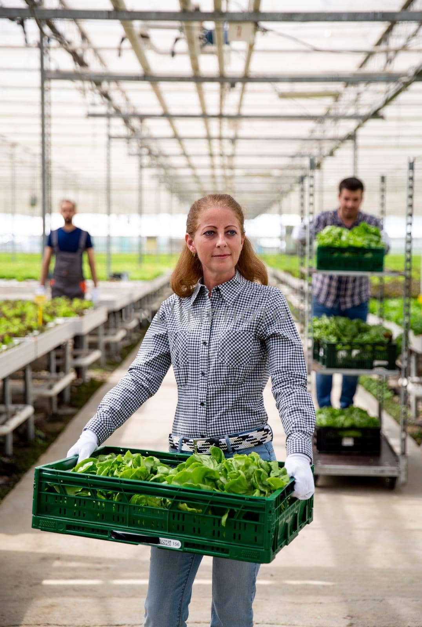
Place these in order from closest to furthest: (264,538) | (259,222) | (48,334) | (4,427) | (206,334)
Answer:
(264,538) → (206,334) → (4,427) → (48,334) → (259,222)

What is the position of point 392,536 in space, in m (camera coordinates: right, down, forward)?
(0.94, 1.16, 3.63)

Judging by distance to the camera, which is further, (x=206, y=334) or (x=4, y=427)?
(x=4, y=427)

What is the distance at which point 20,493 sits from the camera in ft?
13.5

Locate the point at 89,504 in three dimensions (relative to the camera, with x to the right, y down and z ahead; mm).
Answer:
(-285, 447, 1638)

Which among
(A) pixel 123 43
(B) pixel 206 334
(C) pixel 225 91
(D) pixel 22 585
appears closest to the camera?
(B) pixel 206 334

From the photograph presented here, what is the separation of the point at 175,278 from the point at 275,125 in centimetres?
1078

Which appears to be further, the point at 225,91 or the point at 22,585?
the point at 225,91

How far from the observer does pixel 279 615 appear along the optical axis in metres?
2.81

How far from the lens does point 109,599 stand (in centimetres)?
291

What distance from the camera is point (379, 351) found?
4465mm

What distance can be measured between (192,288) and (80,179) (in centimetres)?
2352

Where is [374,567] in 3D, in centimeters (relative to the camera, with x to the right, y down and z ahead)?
(76, 118, 326)

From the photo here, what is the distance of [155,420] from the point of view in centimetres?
607

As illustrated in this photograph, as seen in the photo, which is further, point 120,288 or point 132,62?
point 120,288

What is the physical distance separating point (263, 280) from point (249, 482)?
28.2 inches

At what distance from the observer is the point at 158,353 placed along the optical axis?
80.5 inches

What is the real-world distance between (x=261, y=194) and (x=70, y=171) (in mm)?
6981

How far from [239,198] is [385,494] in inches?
937

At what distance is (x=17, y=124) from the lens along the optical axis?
44.5 feet

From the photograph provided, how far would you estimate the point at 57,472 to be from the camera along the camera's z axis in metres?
1.67

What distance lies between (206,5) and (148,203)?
3008cm

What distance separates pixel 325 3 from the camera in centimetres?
589
